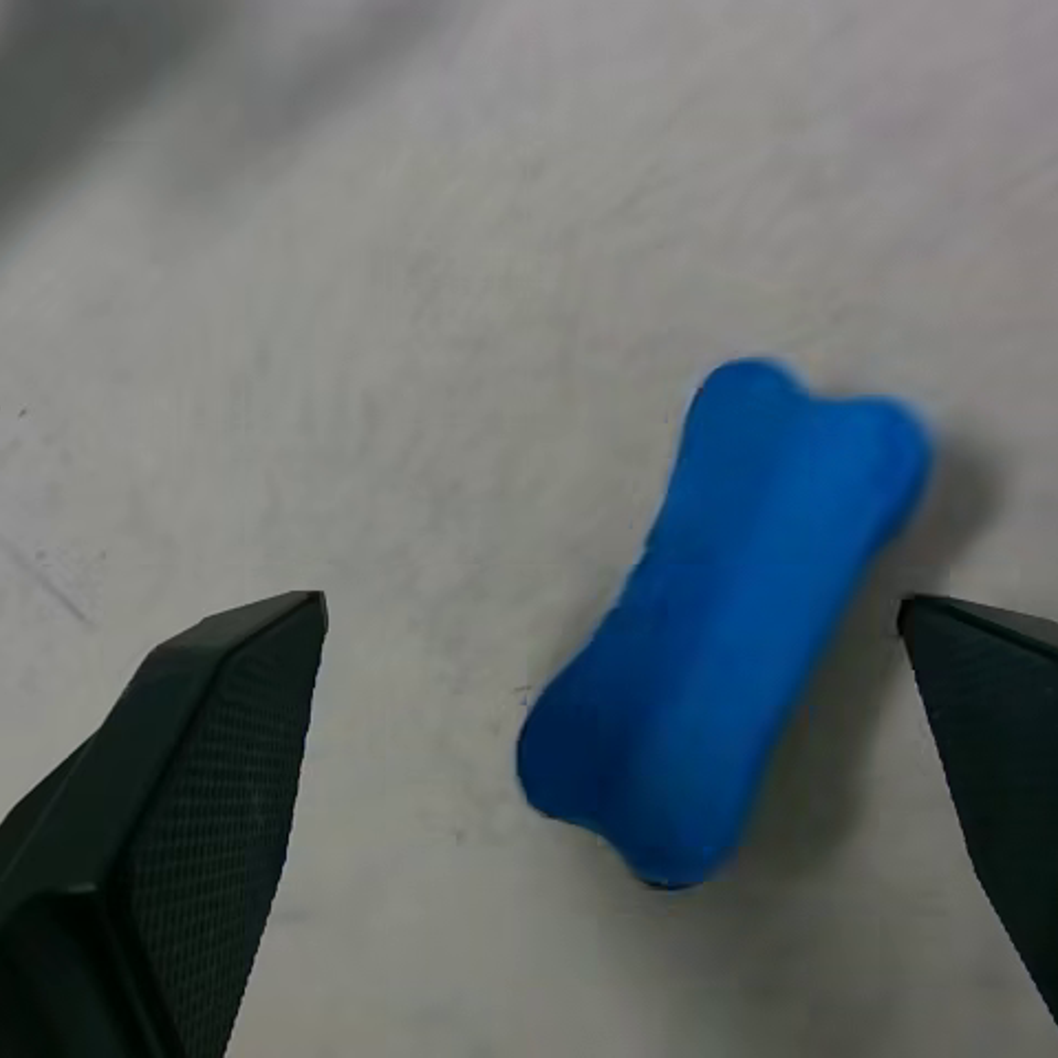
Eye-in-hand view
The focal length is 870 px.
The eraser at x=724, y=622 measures 0.027 m across.
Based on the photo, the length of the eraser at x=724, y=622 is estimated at 0.066 m.
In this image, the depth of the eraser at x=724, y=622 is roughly 0.113 m.
